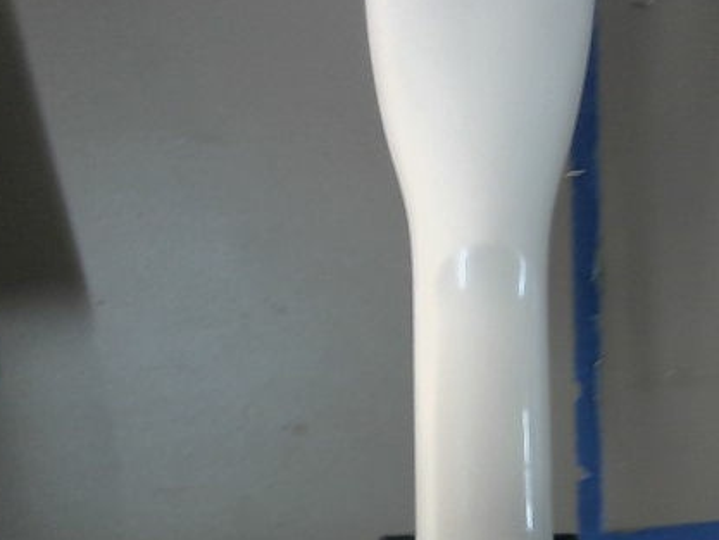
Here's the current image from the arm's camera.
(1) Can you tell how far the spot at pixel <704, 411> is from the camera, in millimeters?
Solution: 289
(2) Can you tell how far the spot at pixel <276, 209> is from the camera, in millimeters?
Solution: 281
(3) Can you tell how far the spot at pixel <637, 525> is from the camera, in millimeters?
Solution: 299
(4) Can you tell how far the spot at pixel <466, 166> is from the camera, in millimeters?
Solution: 140
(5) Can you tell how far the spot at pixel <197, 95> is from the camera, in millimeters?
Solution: 275
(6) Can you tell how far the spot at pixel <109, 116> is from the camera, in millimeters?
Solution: 278
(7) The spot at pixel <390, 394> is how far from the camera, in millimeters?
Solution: 293
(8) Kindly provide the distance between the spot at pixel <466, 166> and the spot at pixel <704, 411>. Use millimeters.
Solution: 198
